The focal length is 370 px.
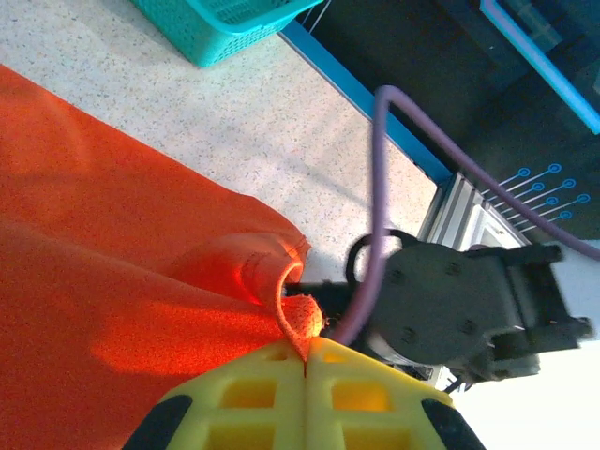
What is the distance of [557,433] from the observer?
553mm

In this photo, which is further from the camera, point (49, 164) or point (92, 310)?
point (49, 164)

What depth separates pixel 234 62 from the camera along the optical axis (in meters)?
0.513

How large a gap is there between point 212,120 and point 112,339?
0.335 m

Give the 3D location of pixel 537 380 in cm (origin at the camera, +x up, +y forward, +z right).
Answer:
(-24.9, 57.7, 38.0)

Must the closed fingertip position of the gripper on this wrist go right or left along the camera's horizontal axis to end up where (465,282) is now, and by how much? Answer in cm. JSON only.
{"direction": "right", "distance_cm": 7.7}

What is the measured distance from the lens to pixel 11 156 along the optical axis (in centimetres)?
32.4

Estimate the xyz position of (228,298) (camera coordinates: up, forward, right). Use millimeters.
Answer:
(-36, 180, -35)

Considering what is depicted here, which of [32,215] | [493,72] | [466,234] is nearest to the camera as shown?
[32,215]

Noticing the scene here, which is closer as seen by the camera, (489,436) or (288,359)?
(288,359)

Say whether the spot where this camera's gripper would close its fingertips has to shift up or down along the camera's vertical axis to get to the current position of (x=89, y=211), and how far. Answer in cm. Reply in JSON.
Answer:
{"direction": "up", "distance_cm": 4.6}

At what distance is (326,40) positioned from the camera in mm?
628

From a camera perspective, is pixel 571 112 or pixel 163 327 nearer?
pixel 163 327

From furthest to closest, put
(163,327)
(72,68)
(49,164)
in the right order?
(72,68), (49,164), (163,327)

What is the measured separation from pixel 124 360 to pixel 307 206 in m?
0.327

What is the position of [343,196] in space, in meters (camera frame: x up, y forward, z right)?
(0.040, 0.517, 0.062)

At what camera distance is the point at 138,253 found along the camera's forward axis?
0.333 metres

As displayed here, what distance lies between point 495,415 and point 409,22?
1.912 ft

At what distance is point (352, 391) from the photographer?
70 mm

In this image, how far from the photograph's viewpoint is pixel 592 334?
0.681ft

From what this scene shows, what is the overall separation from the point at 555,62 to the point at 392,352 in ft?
1.689

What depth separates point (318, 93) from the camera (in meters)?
0.571

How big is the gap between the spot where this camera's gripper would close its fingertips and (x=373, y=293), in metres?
0.078

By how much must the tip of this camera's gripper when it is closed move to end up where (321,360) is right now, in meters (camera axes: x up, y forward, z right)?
(0.006, -0.016, 0.003)

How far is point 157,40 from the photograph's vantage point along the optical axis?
1.523ft

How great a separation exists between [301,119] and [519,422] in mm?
544
